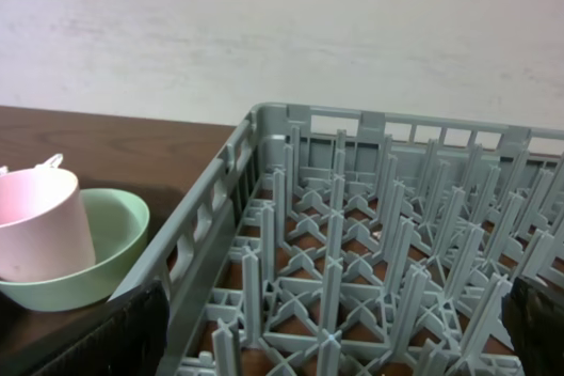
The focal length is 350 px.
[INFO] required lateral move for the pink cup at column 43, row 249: left
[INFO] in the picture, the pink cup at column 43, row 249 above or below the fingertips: above
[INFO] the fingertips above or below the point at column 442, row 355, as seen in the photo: above
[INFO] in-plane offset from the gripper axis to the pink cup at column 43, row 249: left by 20.3 centimeters, down by 7.2 centimeters
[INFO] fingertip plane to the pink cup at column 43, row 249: 12.6 centimeters
